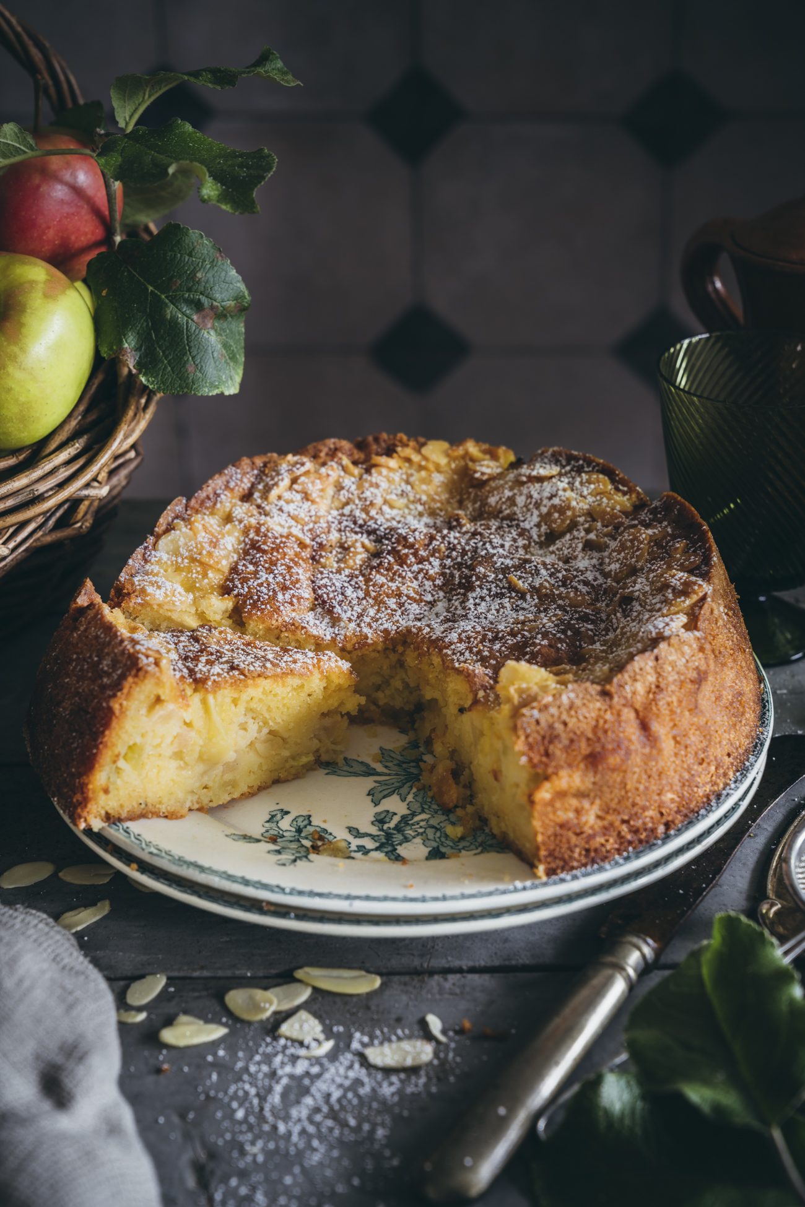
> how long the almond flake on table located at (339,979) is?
2.4 centimeters
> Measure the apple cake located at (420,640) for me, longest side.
22.2 centimeters
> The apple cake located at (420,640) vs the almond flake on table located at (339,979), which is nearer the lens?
The almond flake on table
